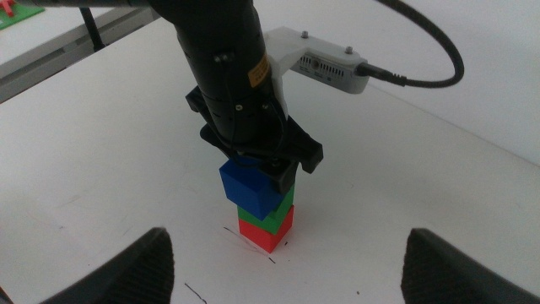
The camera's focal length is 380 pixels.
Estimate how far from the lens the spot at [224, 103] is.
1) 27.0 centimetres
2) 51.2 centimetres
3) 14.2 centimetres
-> 1
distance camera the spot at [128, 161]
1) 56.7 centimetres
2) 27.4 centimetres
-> 1
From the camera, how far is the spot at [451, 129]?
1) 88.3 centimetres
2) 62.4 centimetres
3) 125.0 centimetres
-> 2
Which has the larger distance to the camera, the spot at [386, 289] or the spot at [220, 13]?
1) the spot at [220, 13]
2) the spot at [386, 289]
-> 2
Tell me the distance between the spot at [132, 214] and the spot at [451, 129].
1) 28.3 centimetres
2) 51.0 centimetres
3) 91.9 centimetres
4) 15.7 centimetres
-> 2
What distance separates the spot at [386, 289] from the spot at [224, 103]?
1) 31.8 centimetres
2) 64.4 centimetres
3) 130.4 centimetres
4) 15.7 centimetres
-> 1
